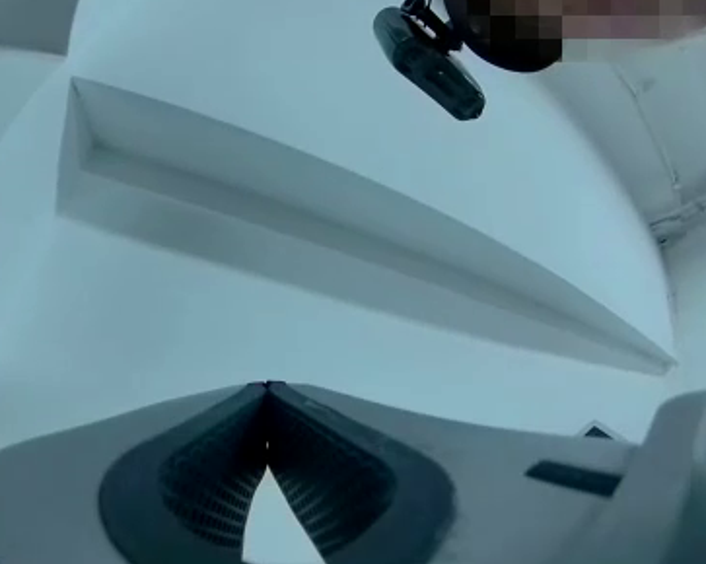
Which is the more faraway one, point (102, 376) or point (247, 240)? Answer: point (247, 240)
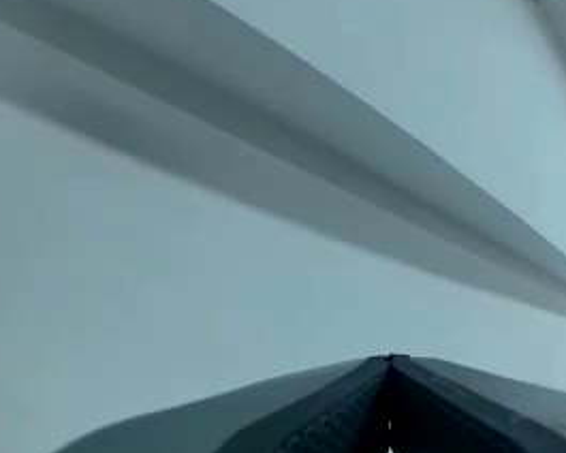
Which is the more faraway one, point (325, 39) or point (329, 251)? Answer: point (329, 251)
